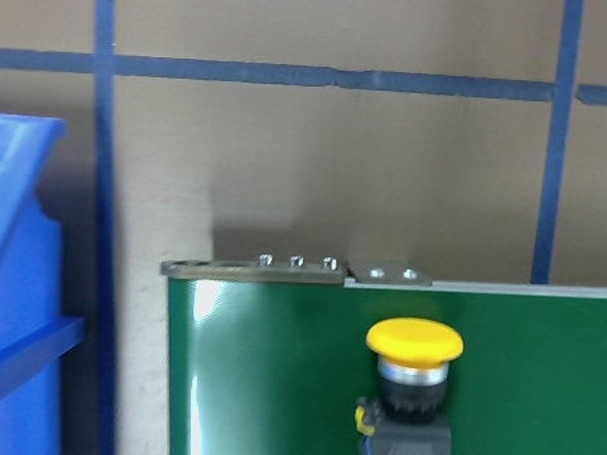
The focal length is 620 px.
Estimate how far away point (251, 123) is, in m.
0.33
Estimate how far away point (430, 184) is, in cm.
33.4
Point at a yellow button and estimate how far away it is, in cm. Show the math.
Position in the image: (416, 343)
Endpoints: (367, 342), (462, 342)
Size in the image = 462 - 367 = 95 px
Physical size ≈ 4.1 cm
Depth = focal length × physical size / size in the image = 620 × 4.1 / 95 = 26.8 cm
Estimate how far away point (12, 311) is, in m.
0.28
